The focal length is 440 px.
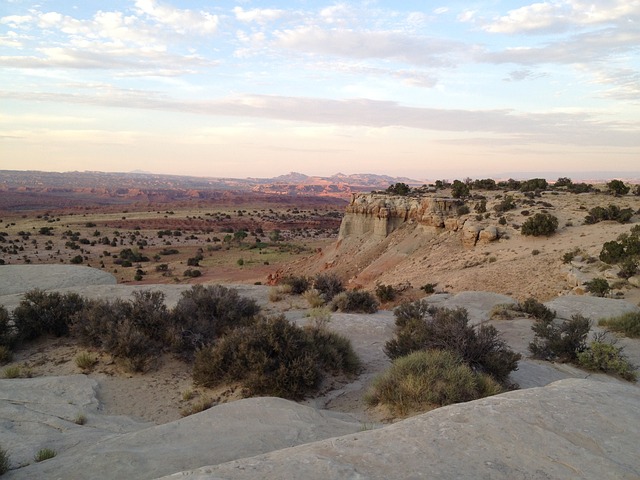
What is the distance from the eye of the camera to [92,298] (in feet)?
42.1

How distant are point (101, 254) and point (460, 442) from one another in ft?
127

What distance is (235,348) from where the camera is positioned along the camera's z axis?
7.85 m

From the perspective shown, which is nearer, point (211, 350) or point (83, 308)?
point (211, 350)

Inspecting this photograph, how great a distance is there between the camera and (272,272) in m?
30.5

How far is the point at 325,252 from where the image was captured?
32.0 m

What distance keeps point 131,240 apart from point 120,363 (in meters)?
40.3

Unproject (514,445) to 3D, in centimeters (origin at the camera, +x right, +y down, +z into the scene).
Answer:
(176, 186, 402)

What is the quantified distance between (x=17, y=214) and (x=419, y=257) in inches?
2809

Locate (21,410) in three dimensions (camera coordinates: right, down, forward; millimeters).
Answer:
(-4190, 2393, 6215)

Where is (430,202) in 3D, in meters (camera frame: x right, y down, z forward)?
(7.14, -2.42, 28.61)

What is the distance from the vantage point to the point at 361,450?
3.84 meters

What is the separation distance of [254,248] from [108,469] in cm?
3837

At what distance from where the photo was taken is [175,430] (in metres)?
5.34

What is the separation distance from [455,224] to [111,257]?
2674 centimetres

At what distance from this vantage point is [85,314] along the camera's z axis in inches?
384

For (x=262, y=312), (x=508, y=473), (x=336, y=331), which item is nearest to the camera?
(x=508, y=473)

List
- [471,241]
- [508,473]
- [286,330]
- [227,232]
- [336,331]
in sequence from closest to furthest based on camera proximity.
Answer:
1. [508,473]
2. [286,330]
3. [336,331]
4. [471,241]
5. [227,232]

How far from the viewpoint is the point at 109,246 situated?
41.9 m

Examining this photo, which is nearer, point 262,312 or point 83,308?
point 83,308

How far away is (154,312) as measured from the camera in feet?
31.8

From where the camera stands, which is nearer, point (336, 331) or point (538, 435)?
point (538, 435)

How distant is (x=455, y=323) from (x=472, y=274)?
13526mm
